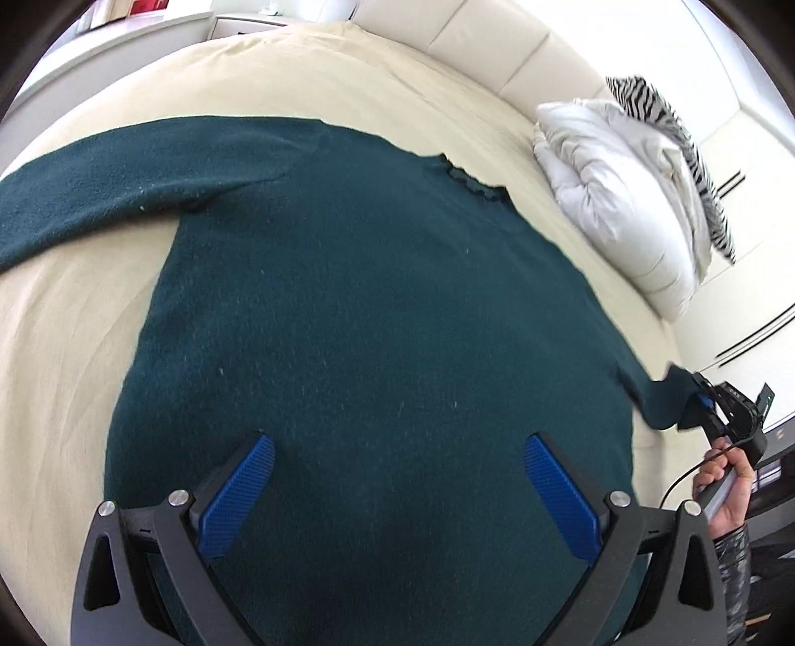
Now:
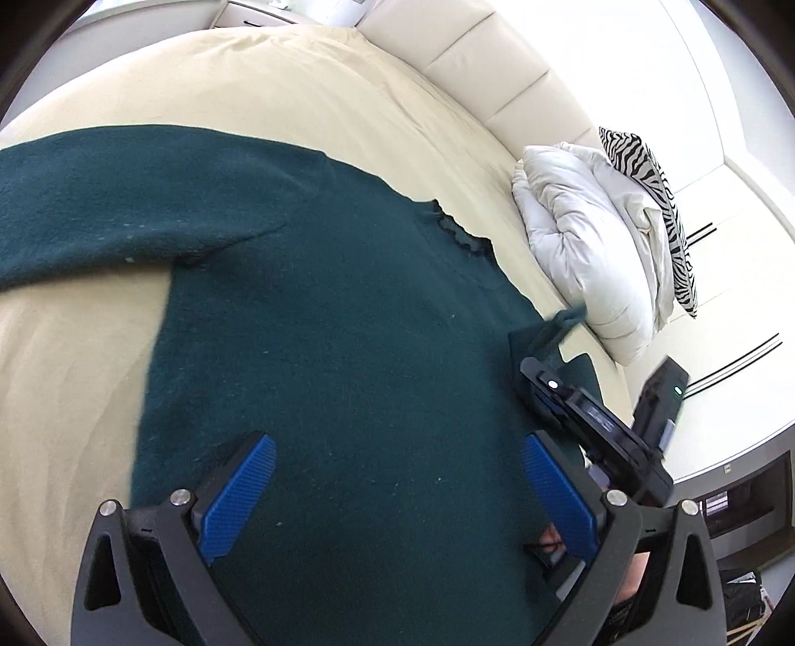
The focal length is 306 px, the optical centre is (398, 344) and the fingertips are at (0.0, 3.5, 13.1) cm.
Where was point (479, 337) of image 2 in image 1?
[500, 274]
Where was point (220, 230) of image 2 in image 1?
[219, 180]
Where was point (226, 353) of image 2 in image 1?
[224, 273]
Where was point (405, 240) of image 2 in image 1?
[409, 185]
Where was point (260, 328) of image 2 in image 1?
[256, 253]
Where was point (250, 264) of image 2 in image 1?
[249, 203]
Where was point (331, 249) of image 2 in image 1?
[329, 192]
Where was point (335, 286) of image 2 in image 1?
[333, 220]
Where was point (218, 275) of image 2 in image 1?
[220, 215]
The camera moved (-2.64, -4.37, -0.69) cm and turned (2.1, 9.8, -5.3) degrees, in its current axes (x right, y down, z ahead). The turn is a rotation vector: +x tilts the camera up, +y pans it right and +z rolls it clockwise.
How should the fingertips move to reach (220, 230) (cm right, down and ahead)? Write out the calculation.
In image 1: (219, 180)
Lens distortion: too large to triangulate
Depth ≈ 13.5 cm
Right of the camera ≈ -9.5 cm
Down from the camera ≈ -6.1 cm
From the fingertips = (right, down, depth) - fingertips = (-9.5, -6.1, 13.5) - (0.0, 3.5, 13.1) = (-9.5, -9.6, 0.4) cm
Between the fingers? no
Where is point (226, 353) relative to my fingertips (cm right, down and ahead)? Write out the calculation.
In image 1: (224, 273)
Lens distortion: too large to triangulate
Depth ≈ 12.4 cm
Right of the camera ≈ -7.9 cm
Down from the camera ≈ 0.4 cm
From the fingertips = (right, down, depth) - fingertips = (-7.9, 0.4, 12.4) - (0.0, 3.5, 13.1) = (-7.9, -3.1, -0.7) cm
Between the fingers? no
